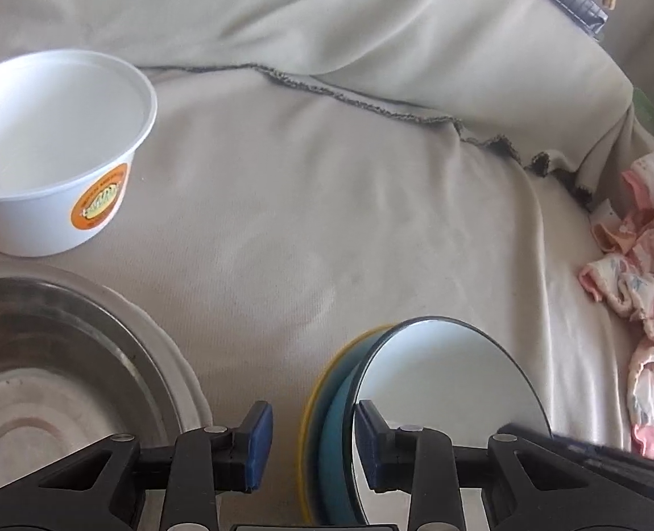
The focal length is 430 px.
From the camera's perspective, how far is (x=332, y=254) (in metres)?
0.325

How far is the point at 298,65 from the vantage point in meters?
0.476

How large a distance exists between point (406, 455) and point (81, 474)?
78mm

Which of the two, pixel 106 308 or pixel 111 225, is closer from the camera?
pixel 106 308

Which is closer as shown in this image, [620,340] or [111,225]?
[111,225]

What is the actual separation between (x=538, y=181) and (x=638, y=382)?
0.361 meters

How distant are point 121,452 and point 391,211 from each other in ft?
1.111

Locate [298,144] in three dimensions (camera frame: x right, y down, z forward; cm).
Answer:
(-2.6, -11.5, 39.3)

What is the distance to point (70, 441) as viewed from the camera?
16.5 centimetres

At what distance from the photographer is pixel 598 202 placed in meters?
0.702

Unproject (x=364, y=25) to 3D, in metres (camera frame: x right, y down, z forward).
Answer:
(0.048, -0.297, 0.462)

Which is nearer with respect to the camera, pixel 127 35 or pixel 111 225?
pixel 111 225

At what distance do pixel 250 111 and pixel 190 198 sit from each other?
0.143m

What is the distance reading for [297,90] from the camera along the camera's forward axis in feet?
1.535

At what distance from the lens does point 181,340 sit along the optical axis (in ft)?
0.766

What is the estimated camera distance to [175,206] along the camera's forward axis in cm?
29.0

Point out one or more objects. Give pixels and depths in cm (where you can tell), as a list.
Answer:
- cloth-covered couch seat [368, 189]: 39.3 cm
- upright empty white plastic bowl [38, 149]: 23.8 cm
- blue plate [337, 444]
- yellow-rimmed plate [311, 405]
- white dish [175, 365]: 17.2 cm

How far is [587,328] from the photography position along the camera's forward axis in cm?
43.9
